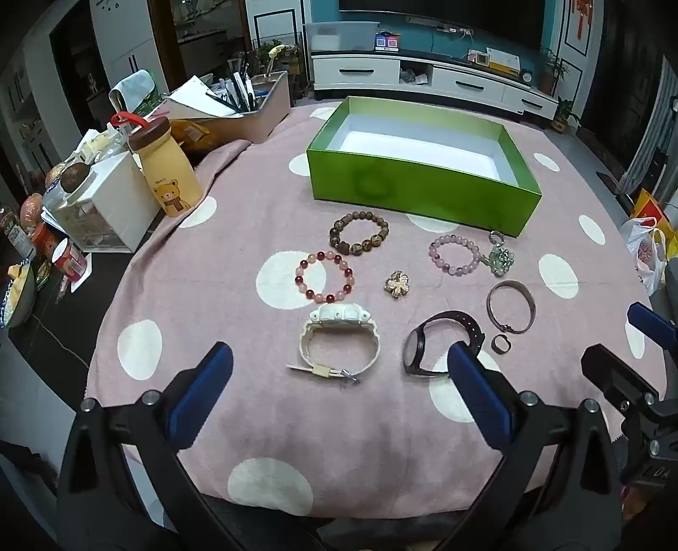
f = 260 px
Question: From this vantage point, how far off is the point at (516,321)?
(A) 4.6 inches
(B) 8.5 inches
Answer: B

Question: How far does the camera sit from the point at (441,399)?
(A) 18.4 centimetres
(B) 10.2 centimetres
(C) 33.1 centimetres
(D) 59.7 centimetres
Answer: A

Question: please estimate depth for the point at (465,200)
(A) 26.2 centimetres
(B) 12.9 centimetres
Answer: A

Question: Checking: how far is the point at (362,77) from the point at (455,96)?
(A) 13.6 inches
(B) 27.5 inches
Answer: B

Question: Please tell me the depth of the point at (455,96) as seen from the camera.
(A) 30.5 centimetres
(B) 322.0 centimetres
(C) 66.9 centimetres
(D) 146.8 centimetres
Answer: D

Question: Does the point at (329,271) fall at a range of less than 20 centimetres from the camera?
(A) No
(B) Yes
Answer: A

